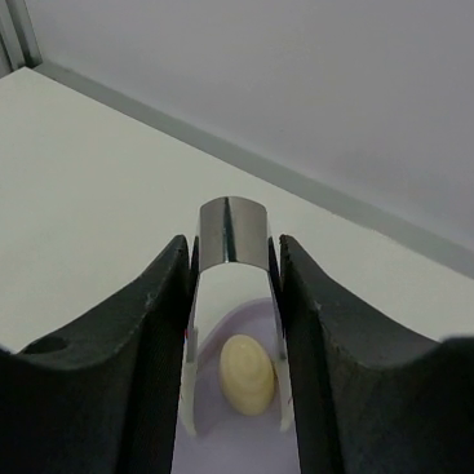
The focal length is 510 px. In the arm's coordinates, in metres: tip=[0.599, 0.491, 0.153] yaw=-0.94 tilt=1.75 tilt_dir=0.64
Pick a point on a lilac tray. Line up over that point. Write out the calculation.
Lilac tray: at (235, 450)
Spot straight below the gripper: (229, 441)
Error right in the picture: about 0.003 m
Error up in the picture: about -0.003 m
Picture right, in the arm's axes = (cos(yaw), sin(yaw)) = (cos(-0.94), sin(-0.94)) = (0.590, -0.808)
Picture up, in the arm's axes = (-sin(yaw), cos(yaw)) = (0.808, 0.590)
Move = error right * picture right + error up * picture up = 0.003 * (0.590, -0.808) + (-0.003) * (0.808, 0.590) = (-0.001, -0.004) m
Goal = tip + move = (0.599, 0.491) + (-0.001, -0.004) = (0.598, 0.487) m
Length of the move = sqrt((-0.001)^2 + (-0.004)^2) = 0.004 m
Already lined up (within 0.02 m)? 0.004 < 0.02, so yes
